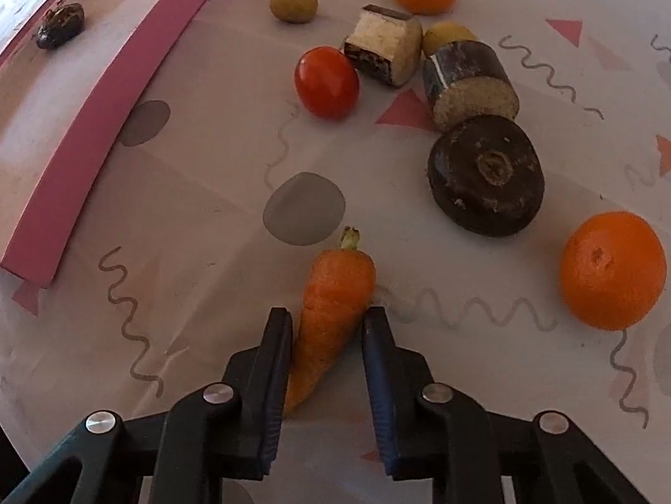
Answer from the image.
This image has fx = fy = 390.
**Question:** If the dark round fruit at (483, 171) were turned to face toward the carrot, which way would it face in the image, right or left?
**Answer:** left

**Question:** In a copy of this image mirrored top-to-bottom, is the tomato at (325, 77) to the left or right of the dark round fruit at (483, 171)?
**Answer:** left

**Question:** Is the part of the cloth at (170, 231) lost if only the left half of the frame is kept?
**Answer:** no

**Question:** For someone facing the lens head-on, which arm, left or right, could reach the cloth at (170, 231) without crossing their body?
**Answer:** right

